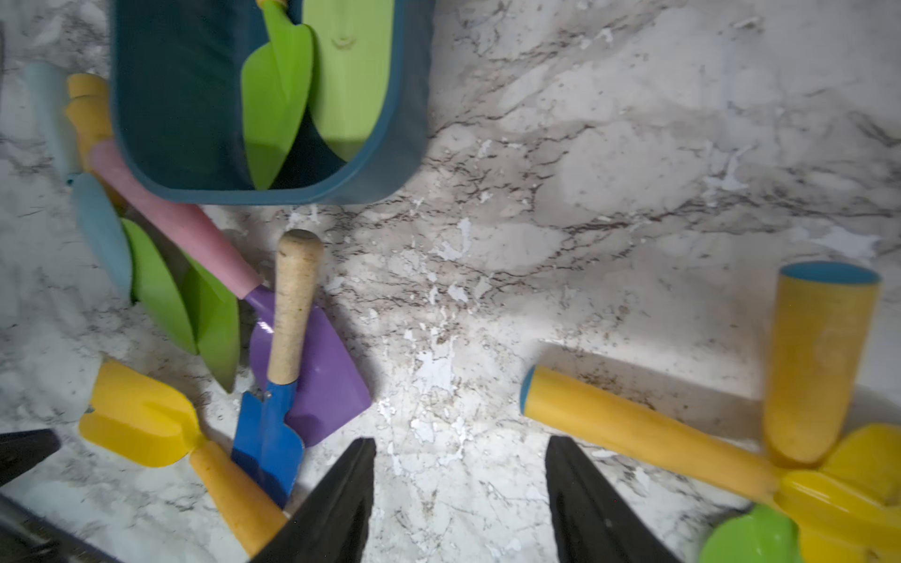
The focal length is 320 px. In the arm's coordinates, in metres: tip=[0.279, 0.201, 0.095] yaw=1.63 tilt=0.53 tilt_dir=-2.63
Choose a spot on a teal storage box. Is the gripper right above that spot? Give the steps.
Teal storage box: pixel (183, 43)
Where the gripper would land: (492, 375)
Error right in the picture ≈ -0.179 m
Error up in the picture ≈ 0.182 m
Picture right, in the arm's axes = (cos(yaw), sin(yaw)) = (cos(1.63), sin(1.63)) = (-0.059, 0.998)
Picture up, in the arm's axes = (-sin(yaw), cos(yaw)) = (-0.998, -0.059)
Move = error right × picture right + error up × picture up = -0.179 × (-0.059, 0.998) + 0.182 × (-0.998, -0.059) = (-0.171, -0.189) m
Goal = tip + move = (0.279, 0.201) + (-0.171, -0.189) = (0.108, 0.012) m
Distance to move = √((-0.171)² + (-0.189)²) = 0.255 m
Lined up (within 0.02 m)? 0.255 ≥ 0.02, so no
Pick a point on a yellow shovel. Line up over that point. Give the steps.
Yellow shovel: pixel (139, 419)
Where the gripper would land: (492, 375)
Error right in the picture ≈ -0.272 m
Error up in the picture ≈ -0.050 m
Picture right, in the arm's axes = (cos(yaw), sin(yaw)) = (cos(1.63), sin(1.63)) = (-0.059, 0.998)
Picture up, in the arm's axes = (-sin(yaw), cos(yaw)) = (-0.998, -0.059)
Move = error right × picture right + error up × picture up = -0.272 × (-0.059, 0.998) + (-0.050) × (-0.998, -0.059) = (0.066, -0.269) m
Goal = tip + move = (0.279, 0.201) + (0.066, -0.269) = (0.345, -0.068) m
Distance to move = √(0.066² + (-0.269)²) = 0.277 m
Lined up already (within 0.02 m)? 0.277 ≥ 0.02, so no
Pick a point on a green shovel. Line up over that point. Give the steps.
Green shovel: pixel (277, 71)
Where the gripper would land: (492, 375)
Error right in the picture ≈ -0.135 m
Error up in the picture ≈ 0.174 m
Picture right, in the arm's axes = (cos(yaw), sin(yaw)) = (cos(1.63), sin(1.63)) = (-0.059, 0.998)
Picture up, in the arm's axes = (-sin(yaw), cos(yaw)) = (-0.998, -0.059)
Move = error right × picture right + error up × picture up = -0.135 × (-0.059, 0.998) + 0.174 × (-0.998, -0.059) = (-0.166, -0.145) m
Goal = tip + move = (0.279, 0.201) + (-0.166, -0.145) = (0.113, 0.056) m
Distance to move = √((-0.166)² + (-0.145)²) = 0.220 m
Lined up already (within 0.02 m)? 0.220 ≥ 0.02, so no
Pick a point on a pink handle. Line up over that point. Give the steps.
Pink handle: pixel (183, 221)
Where the gripper would land: (492, 375)
Error right in the picture ≈ -0.163 m
Error up in the picture ≈ 0.081 m
Picture right, in the arm's axes = (cos(yaw), sin(yaw)) = (cos(1.63), sin(1.63)) = (-0.059, 0.998)
Picture up, in the arm's axes = (-sin(yaw), cos(yaw)) = (-0.998, -0.059)
Move = error right × picture right + error up × picture up = -0.163 × (-0.059, 0.998) + 0.081 × (-0.998, -0.059) = (-0.071, -0.167) m
Goal = tip + move = (0.279, 0.201) + (-0.071, -0.167) = (0.208, 0.034) m
Distance to move = √((-0.071)² + (-0.167)²) = 0.181 m
Lined up already (within 0.02 m)? 0.181 ≥ 0.02, so no
